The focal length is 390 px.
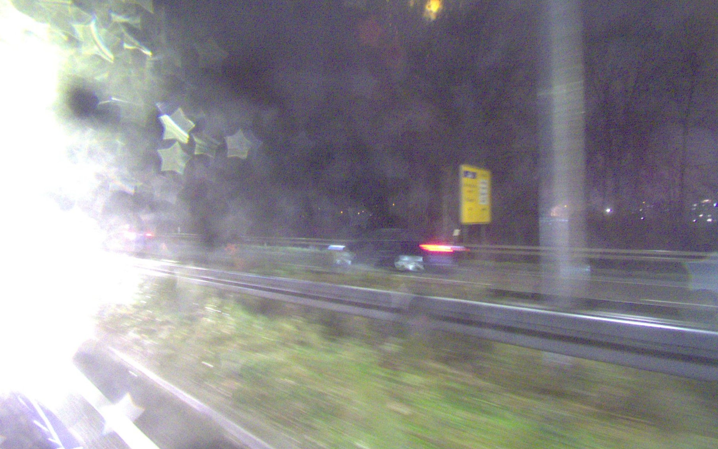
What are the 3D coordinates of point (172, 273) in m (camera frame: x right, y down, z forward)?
(-3.32, 0.85, 6.90)

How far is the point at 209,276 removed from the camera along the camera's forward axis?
19.9ft

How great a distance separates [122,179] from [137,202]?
4960 millimetres

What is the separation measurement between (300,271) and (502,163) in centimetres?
2378

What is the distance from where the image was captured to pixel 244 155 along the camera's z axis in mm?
58686

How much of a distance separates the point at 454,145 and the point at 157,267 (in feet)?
69.7

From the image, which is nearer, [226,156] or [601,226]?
[601,226]

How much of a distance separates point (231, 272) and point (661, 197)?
3767cm

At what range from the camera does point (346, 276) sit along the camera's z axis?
10907 millimetres

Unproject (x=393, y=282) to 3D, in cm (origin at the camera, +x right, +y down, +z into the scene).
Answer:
(85, 140, 980)

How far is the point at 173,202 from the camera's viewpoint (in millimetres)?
38576

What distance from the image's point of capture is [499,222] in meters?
17.7

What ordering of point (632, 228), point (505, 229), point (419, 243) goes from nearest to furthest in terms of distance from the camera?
1. point (419, 243)
2. point (632, 228)
3. point (505, 229)

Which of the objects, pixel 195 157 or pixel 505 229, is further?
pixel 195 157

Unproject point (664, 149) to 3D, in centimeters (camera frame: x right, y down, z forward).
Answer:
(2479, -590, 3208)

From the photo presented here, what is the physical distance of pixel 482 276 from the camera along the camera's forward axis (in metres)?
11.2

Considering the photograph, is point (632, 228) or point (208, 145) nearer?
point (632, 228)

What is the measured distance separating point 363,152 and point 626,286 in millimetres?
27790

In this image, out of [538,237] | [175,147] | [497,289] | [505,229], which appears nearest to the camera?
[497,289]

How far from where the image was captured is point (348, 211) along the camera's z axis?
1535 inches

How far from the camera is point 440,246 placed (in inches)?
447

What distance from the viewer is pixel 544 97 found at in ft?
9.70

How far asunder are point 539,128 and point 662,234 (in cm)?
1400
